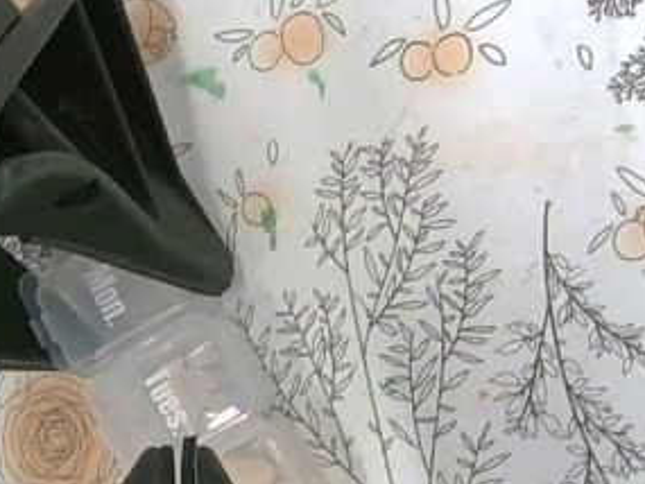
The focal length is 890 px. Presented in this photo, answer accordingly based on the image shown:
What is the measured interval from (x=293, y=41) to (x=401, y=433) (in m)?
0.100

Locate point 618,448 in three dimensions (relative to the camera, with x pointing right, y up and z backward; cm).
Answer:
(6.5, -4.6, -20.3)

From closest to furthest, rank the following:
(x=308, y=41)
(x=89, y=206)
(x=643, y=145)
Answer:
(x=89, y=206) < (x=643, y=145) < (x=308, y=41)

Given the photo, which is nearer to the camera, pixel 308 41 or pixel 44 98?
pixel 44 98

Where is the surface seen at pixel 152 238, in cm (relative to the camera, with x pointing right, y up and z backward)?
(-3.5, 0.1, -17.9)

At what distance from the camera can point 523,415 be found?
0.209 metres

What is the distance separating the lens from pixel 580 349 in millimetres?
207

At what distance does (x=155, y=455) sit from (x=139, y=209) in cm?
5.5

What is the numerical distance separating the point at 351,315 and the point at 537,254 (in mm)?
45

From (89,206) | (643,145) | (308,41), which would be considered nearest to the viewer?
(89,206)

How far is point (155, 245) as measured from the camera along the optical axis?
182mm

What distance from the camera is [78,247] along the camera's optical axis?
16.4 cm

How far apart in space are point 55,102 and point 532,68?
106 millimetres

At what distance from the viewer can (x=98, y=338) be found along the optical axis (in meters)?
0.212

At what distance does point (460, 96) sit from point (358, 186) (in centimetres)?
3.1

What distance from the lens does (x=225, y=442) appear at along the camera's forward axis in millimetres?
206

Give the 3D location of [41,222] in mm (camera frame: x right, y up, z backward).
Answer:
(-48, 3, -147)

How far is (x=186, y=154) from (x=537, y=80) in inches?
3.40

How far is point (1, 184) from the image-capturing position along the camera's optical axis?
111mm

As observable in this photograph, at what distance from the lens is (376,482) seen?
0.713ft

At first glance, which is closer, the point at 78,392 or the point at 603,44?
the point at 603,44

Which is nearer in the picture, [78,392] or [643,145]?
[643,145]

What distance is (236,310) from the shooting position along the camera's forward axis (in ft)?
0.750
